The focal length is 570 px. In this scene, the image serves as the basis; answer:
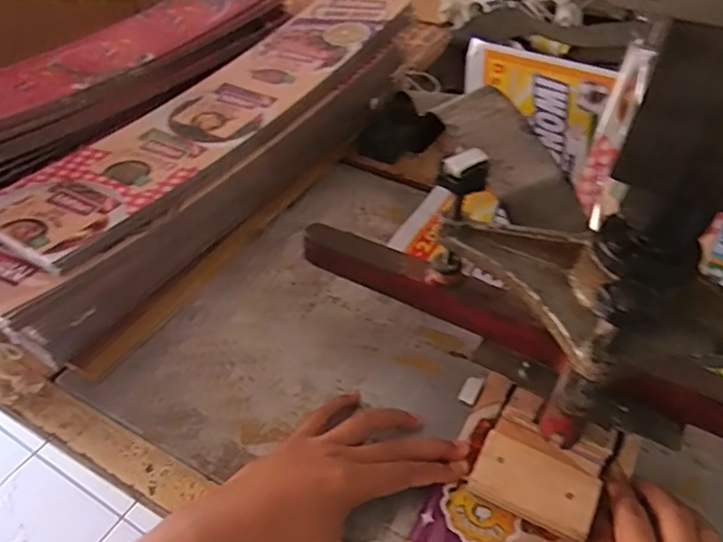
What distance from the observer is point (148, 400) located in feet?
1.504

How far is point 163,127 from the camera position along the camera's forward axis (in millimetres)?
605

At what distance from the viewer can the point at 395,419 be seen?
0.435 meters

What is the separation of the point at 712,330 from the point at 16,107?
25.81 inches

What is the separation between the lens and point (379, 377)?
0.486 meters

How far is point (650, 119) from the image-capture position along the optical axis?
28.0cm

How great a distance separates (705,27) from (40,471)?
155.6cm

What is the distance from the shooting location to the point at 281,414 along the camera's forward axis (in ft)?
1.502

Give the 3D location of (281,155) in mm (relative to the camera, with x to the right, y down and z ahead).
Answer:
(-87, -122, 623)

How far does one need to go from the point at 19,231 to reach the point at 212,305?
0.552 ft

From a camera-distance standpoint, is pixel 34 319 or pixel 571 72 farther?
pixel 571 72

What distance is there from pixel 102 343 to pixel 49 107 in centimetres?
25.6

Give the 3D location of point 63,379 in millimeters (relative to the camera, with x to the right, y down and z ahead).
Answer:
(-254, 94, 476)

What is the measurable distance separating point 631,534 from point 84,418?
1.332ft

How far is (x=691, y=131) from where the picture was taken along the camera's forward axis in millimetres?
276

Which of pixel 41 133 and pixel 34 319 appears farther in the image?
pixel 41 133

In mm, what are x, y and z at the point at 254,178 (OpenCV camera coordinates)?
(-111, -94, 600)

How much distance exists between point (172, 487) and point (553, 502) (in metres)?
0.270

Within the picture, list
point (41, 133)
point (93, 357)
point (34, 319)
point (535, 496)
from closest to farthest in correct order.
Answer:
point (535, 496) → point (34, 319) → point (93, 357) → point (41, 133)

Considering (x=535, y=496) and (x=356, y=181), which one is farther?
(x=356, y=181)

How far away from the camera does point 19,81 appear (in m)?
0.598

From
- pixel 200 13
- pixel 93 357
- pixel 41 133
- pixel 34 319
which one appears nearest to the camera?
pixel 34 319

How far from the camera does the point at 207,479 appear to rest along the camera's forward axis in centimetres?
41.6
